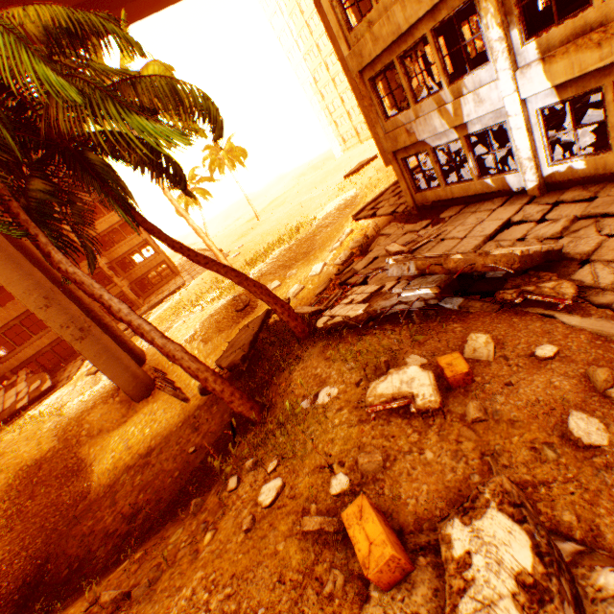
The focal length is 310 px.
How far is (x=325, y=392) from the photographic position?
6016 mm

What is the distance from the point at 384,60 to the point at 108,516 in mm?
17127

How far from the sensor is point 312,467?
15.3ft

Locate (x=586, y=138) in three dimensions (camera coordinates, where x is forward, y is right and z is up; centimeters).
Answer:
(959, 874, 526)

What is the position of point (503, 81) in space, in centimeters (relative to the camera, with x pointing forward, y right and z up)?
(782, 500, 575)

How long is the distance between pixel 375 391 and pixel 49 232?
7.90 m

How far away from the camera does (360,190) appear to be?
24.3 m

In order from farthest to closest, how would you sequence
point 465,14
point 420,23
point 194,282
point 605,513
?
point 194,282 → point 465,14 → point 420,23 → point 605,513

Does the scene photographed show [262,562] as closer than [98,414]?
Yes

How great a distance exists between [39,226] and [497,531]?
963cm

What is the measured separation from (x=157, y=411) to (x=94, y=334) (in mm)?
4942

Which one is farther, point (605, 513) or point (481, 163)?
point (481, 163)

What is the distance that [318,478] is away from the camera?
14.6ft

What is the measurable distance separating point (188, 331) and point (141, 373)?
3485 mm

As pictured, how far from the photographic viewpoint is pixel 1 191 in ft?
20.6

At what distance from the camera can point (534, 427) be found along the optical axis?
3.77 metres

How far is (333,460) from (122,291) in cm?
3334

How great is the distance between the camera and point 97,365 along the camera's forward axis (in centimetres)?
1534

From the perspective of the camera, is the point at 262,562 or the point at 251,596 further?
the point at 262,562

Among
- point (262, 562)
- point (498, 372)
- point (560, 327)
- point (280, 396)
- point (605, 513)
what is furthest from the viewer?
point (280, 396)

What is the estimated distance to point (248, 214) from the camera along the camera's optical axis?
221 feet

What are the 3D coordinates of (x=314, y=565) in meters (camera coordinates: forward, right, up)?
(3.49, 0.08, -2.94)

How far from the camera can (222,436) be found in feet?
30.3
